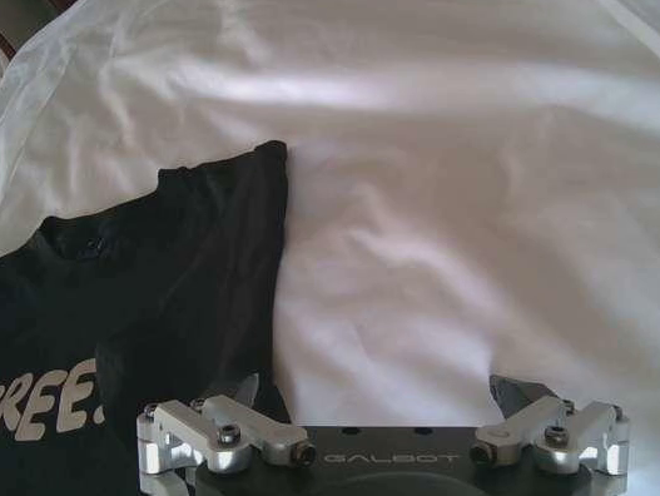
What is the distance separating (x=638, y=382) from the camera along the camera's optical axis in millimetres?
180

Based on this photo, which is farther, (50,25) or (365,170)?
(50,25)

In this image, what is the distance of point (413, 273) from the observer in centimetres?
26.6

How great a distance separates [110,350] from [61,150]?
0.465 meters

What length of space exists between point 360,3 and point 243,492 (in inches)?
19.82

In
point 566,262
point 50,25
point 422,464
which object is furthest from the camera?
point 50,25

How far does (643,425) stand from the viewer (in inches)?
6.75

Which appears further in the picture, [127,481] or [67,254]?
[67,254]

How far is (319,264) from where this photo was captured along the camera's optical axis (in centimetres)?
31.3

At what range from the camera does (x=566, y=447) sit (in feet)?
0.367

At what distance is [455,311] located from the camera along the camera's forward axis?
23.9cm

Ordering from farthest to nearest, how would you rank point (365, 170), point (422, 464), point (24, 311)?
point (24, 311)
point (365, 170)
point (422, 464)

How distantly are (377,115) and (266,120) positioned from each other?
0.131m

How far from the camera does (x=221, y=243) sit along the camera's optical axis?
0.379m

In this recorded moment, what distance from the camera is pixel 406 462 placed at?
11.3cm

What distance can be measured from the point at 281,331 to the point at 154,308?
0.429 feet

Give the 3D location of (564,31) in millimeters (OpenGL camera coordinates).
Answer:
(156, 144, -325)

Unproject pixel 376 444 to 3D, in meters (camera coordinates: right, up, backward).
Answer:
(0.012, -0.051, -0.124)

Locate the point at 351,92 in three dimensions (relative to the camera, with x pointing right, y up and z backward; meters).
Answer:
(0.018, 0.130, -0.415)

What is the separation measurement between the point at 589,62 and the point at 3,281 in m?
0.560

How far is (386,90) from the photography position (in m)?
0.390

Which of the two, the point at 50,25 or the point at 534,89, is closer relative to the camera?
the point at 534,89

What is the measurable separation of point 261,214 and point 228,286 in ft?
0.186
